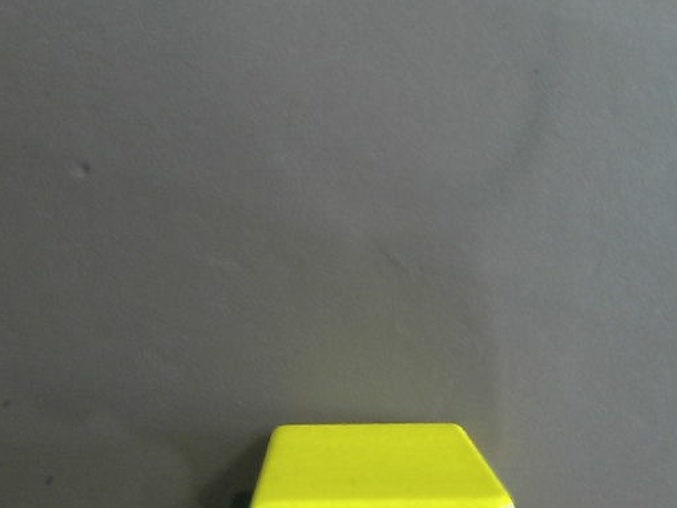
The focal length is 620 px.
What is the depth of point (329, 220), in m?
0.174
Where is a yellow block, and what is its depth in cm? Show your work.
Pixel: (330, 464)
Edge pixels: (264, 465), (488, 465)
Span in the image = 488 - 264 = 224 px
Actual span ≈ 5.0 cm
Distance = focal length · actual span / span in the image = 620 · 5.0 / 224 = 13.8 cm
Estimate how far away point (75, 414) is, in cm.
17.6
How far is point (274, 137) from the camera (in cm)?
17.7
